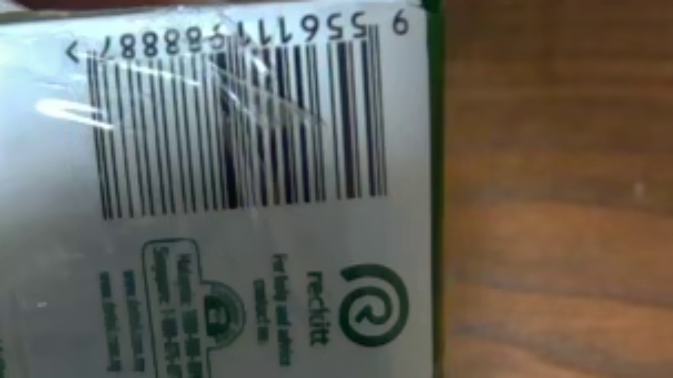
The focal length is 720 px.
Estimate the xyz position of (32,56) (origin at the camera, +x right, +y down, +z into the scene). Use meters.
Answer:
(-0.026, -0.012, 0.060)

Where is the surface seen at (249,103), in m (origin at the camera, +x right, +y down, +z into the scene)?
(-0.008, -0.007, 0.063)

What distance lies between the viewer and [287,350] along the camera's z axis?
6.6cm

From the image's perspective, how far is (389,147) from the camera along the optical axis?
0.065m

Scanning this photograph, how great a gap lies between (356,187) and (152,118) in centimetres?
1.9

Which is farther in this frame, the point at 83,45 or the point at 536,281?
the point at 536,281

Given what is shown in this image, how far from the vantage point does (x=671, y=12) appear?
21.1 cm

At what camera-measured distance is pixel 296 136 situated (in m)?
0.064

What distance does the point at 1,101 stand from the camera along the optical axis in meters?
0.060

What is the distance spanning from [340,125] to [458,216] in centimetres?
15.1

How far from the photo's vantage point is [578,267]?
0.688 ft

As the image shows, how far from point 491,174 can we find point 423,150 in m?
0.150

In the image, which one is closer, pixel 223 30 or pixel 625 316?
pixel 223 30

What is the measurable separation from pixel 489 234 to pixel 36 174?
16.5 cm

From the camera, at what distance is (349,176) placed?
0.213 ft

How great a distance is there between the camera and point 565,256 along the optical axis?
0.689ft

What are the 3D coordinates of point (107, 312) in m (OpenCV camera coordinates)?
(-0.021, 0.011, 0.063)

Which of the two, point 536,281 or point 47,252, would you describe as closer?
point 47,252

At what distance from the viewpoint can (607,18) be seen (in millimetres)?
211

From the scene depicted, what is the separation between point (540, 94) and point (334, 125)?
0.158 meters
